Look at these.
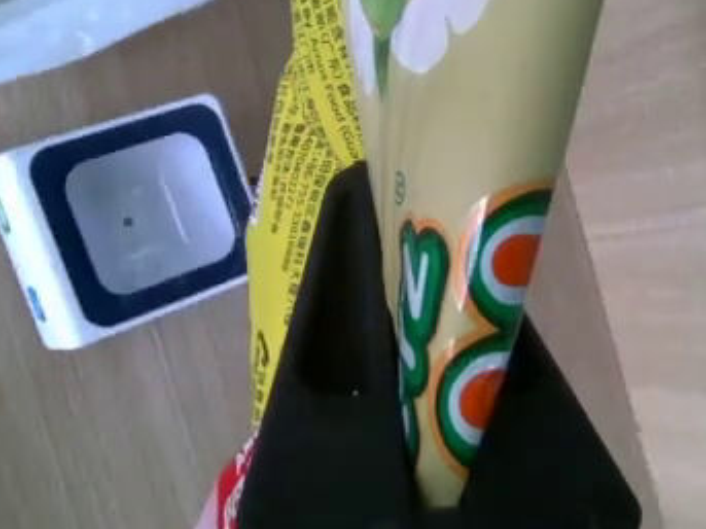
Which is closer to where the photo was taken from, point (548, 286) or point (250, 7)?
Point (250, 7) sits closer.
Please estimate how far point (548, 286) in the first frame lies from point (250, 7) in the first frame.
27.9 cm or so.
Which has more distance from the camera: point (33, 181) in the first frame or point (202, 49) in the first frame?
Farther: point (202, 49) in the first frame
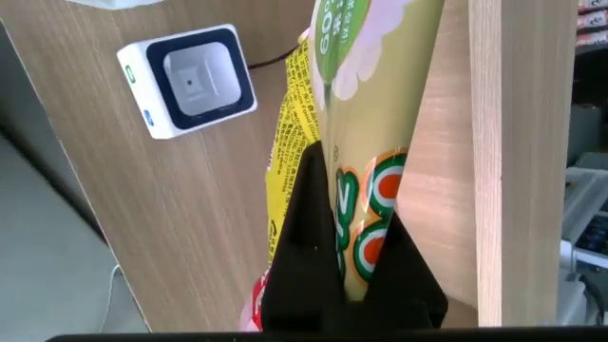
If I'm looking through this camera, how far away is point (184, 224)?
The depth is 39.8 cm.
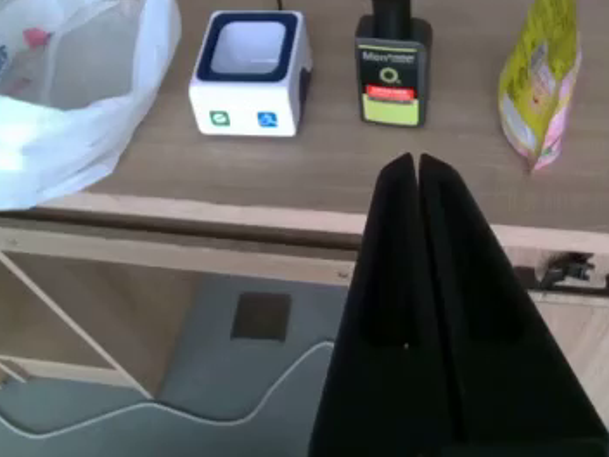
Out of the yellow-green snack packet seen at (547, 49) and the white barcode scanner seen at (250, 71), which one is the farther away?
I'd go with the white barcode scanner.
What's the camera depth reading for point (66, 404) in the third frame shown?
Looks like 111.1 cm.
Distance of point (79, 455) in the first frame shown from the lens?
The depth is 35.7 cm.
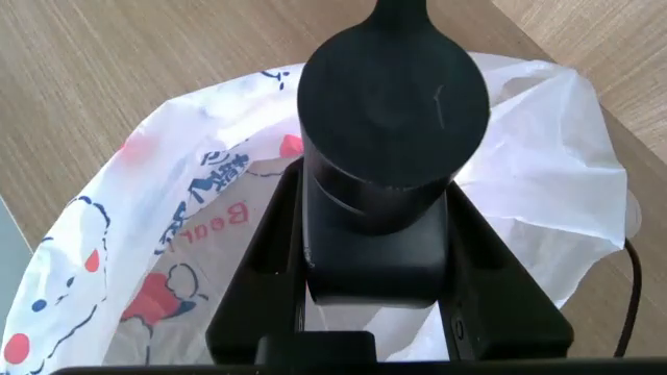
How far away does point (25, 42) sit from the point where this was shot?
Close to 27.9 cm.
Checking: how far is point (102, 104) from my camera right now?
That's 26.8 cm.
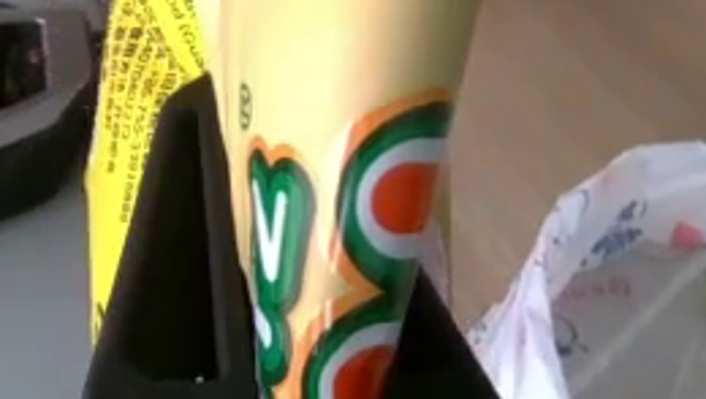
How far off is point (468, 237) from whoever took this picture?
It's 76.7 cm away.
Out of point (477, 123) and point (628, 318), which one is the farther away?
That's point (477, 123).
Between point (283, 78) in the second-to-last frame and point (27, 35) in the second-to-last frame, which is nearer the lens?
Going with point (283, 78) in the second-to-last frame.
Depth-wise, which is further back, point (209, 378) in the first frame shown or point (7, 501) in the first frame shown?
Point (209, 378) in the first frame shown is farther.
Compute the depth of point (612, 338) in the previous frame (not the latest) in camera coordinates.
Roughly 24.6 cm.
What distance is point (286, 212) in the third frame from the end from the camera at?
About 49.4 cm.
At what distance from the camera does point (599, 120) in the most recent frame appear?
Roughly 85.2 cm.
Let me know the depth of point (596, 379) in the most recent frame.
About 67.3 cm.
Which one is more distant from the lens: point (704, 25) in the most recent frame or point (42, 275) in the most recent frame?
Point (42, 275) in the most recent frame, by depth.
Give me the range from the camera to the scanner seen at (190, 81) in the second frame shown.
That's 32.3 cm.
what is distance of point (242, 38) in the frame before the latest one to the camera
It's roughly 29.0 cm from the lens.
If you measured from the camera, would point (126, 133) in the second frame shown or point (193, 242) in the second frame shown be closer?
I'd say point (126, 133) in the second frame shown.
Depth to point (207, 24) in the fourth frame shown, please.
It's about 29.2 cm away.
